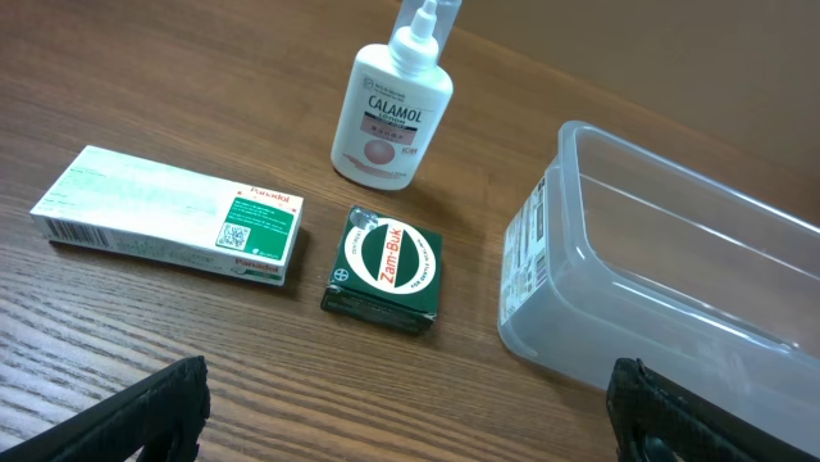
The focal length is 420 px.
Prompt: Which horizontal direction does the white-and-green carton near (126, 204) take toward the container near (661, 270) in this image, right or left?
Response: right

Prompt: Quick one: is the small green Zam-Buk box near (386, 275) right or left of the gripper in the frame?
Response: left

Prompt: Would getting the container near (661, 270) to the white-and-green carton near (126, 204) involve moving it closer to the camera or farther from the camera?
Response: closer

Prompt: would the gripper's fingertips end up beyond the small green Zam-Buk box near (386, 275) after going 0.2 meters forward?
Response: yes

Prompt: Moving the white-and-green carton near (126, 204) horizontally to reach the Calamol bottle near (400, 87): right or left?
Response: right

